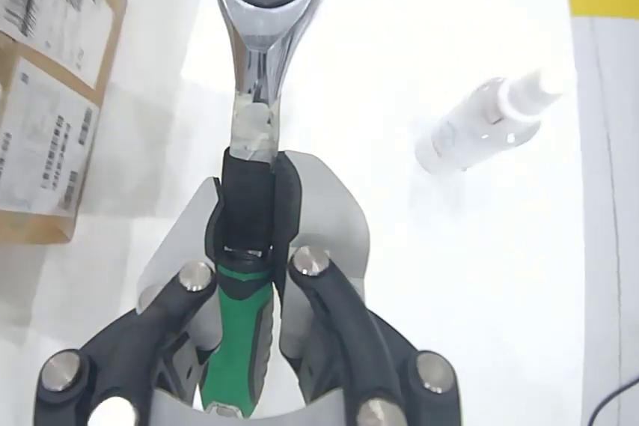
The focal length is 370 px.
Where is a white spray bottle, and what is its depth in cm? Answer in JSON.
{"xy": [485, 126], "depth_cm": 19.4}
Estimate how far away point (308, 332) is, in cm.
8.4
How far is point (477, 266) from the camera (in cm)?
26.7
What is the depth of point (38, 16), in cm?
23.5
